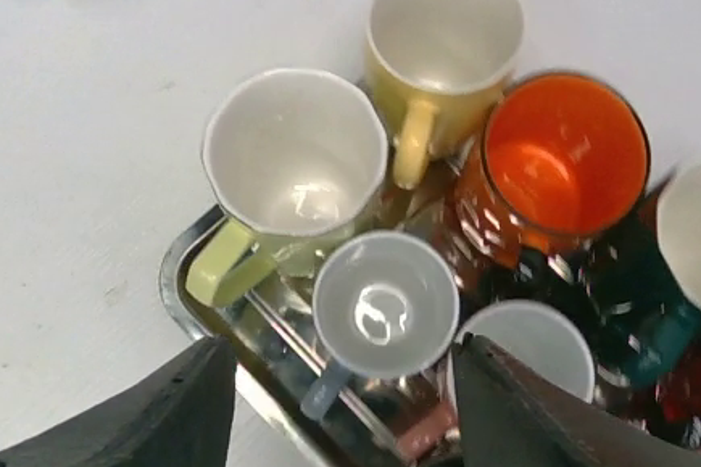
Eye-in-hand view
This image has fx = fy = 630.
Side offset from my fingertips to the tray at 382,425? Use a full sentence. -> The TCP must translate sideways to align with the tray at 382,425, by 0.02 m right.
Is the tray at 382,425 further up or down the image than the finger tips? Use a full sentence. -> In the image, the tray at 382,425 appears further down.
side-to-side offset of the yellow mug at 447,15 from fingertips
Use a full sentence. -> Lining my fingers up with the yellow mug at 447,15 takes a sideways move of 0.06 m right.
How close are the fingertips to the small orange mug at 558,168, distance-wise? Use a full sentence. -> The straight-line distance between the gripper tips and the small orange mug at 558,168 is 0.29 m.
